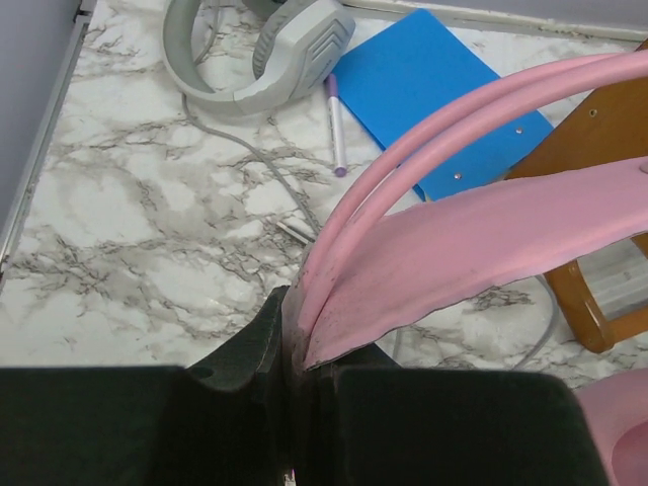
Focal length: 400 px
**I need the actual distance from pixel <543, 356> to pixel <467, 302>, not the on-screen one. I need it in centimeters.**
Around 9.0 centimeters.

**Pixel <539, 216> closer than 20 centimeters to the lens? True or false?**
True.

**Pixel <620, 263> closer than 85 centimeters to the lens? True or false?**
True.

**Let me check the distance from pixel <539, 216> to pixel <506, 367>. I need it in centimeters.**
Around 34.9 centimeters.

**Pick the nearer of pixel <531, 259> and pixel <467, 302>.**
Pixel <531, 259>.

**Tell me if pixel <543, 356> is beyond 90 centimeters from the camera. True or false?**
False.

